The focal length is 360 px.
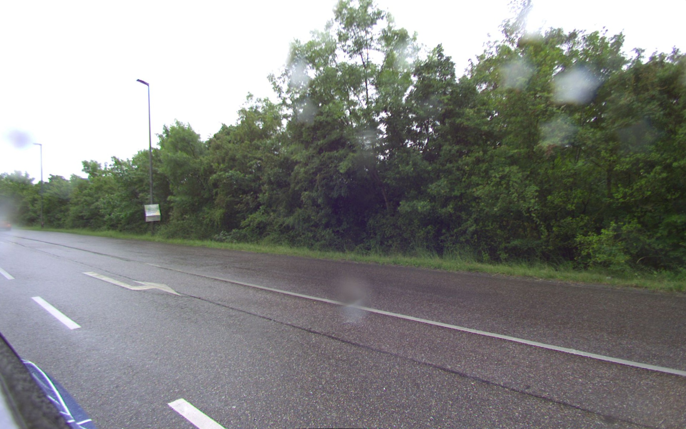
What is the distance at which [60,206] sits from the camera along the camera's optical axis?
41829mm

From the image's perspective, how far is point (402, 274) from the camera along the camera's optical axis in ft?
32.0

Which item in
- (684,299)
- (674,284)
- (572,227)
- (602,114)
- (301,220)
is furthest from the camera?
(301,220)

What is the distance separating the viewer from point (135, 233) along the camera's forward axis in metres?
27.6

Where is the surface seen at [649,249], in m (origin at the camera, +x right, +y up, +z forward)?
(7.30, -0.82, 8.36)

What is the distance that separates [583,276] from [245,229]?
16246 mm

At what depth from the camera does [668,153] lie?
7395 mm

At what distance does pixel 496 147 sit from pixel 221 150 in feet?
59.8

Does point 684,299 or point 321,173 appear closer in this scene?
point 684,299

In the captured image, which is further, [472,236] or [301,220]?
[301,220]

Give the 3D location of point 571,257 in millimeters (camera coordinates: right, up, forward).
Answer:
(6102, -1125, 9314)

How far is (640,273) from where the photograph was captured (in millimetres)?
7715

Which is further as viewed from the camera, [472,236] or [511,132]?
[511,132]

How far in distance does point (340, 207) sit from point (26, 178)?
214ft

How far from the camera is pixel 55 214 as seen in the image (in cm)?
4192

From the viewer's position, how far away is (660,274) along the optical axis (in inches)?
314

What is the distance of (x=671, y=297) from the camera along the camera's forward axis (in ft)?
20.9

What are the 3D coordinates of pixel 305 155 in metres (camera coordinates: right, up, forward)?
(-1.09, 1.90, 12.11)

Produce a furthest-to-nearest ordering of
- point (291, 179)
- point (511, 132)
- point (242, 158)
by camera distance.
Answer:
1. point (242, 158)
2. point (291, 179)
3. point (511, 132)

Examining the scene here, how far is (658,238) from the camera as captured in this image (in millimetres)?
7891

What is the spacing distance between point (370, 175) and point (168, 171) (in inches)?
507

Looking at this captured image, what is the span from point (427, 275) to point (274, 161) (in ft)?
33.7

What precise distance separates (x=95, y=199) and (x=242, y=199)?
23.2 metres
